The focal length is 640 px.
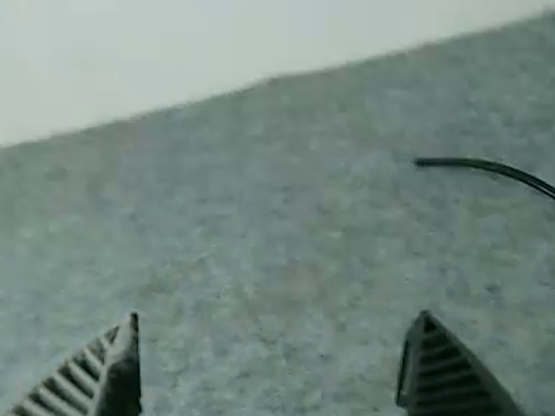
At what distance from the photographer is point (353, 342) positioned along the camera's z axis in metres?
0.308

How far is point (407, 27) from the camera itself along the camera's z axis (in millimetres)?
474

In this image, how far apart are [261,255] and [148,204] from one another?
97 millimetres

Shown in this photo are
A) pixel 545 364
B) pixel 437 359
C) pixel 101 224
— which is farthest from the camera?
pixel 101 224

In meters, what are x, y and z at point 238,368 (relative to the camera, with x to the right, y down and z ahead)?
(-0.019, 0.078, 0.312)

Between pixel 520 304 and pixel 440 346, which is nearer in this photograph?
pixel 440 346

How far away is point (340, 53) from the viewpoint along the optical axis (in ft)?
1.608

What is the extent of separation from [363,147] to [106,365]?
313 mm

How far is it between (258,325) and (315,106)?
174 mm

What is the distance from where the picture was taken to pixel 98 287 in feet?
1.221

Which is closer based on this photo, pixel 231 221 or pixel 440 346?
pixel 440 346

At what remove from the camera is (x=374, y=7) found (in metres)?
0.465

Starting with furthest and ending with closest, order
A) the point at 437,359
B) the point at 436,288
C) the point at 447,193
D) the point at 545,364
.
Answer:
the point at 447,193, the point at 436,288, the point at 545,364, the point at 437,359

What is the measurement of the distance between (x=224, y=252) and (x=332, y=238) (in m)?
0.062

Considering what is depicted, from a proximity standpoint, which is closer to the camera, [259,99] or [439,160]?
[439,160]

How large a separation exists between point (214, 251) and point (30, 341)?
11.8 cm

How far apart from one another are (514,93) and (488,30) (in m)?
0.072

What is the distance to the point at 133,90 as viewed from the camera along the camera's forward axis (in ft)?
1.723

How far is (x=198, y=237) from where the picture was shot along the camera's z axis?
381mm

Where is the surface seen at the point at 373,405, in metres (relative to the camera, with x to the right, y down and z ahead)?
(0.041, 0.086, 0.284)

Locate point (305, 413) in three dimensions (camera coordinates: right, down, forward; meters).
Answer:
(0.012, 0.092, 0.288)

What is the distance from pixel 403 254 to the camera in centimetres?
33.6

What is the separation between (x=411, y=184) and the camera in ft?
1.208
